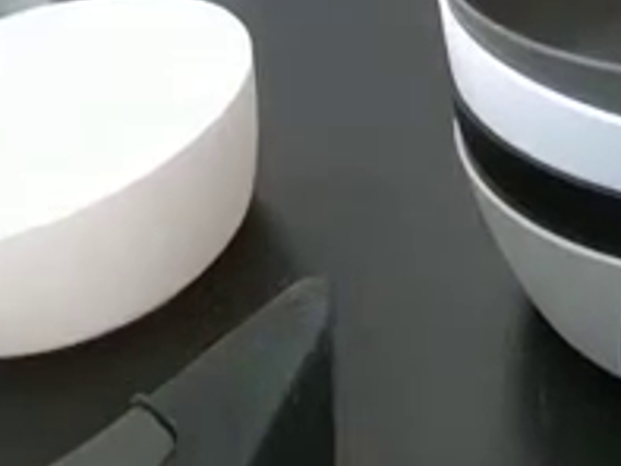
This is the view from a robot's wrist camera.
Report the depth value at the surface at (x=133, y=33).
The surface at (x=133, y=33) lies at roughly 15.4 inches from the camera.
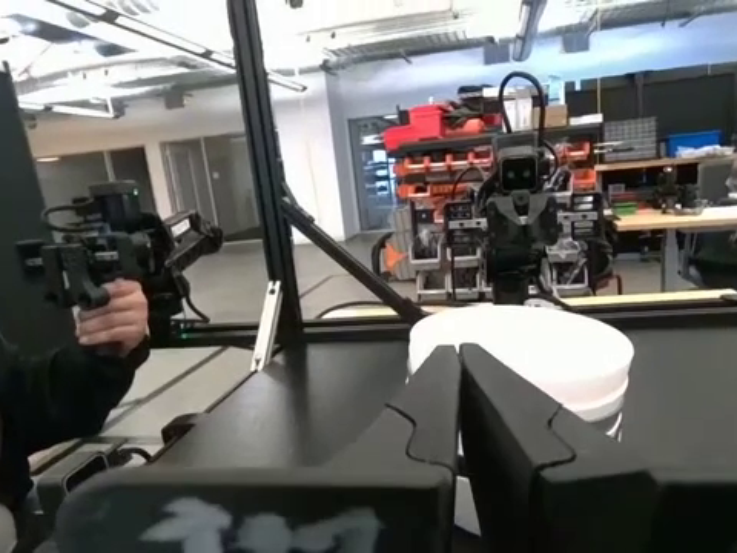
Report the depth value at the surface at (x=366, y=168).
The surface at (x=366, y=168) lies at roughly 206.6 inches from the camera.
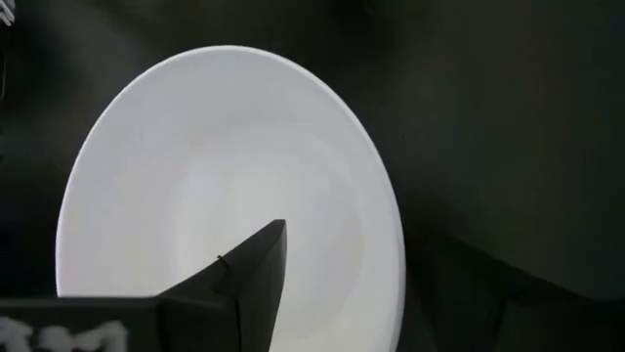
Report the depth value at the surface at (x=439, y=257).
The surface at (x=439, y=257) lies at roughly 3.1 inches from the camera.
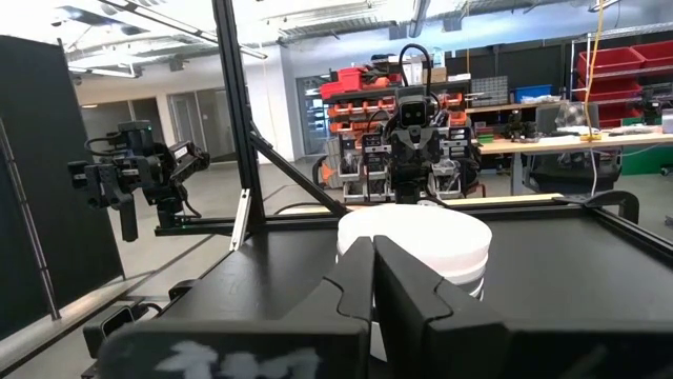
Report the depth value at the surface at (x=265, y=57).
The surface at (x=265, y=57) lies at roughly 197.6 inches from the camera.
